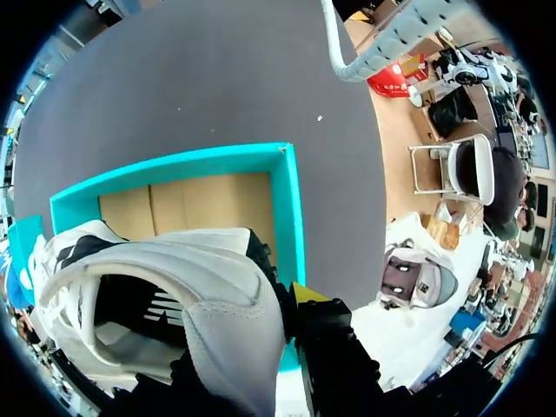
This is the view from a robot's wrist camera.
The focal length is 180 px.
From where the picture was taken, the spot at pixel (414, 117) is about 114 centimeters away.
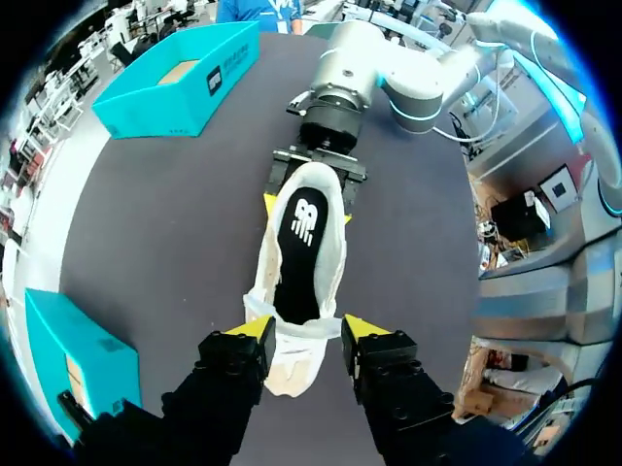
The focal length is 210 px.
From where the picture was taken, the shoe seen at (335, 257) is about 22 centimeters away.
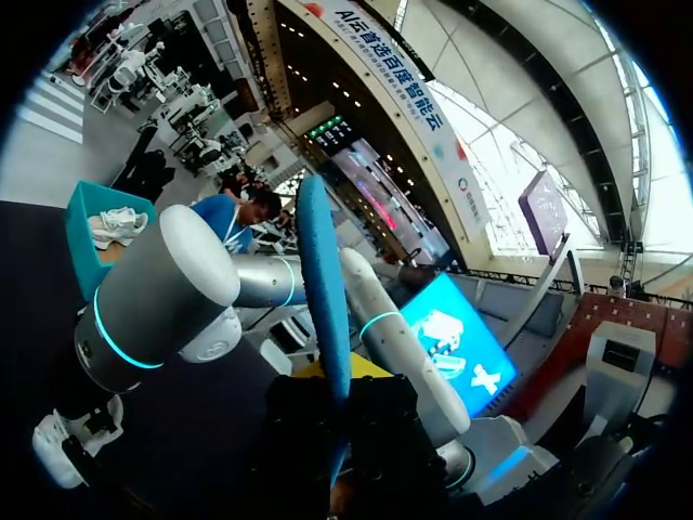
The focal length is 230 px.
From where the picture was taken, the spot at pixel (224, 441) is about 42 centimeters away.
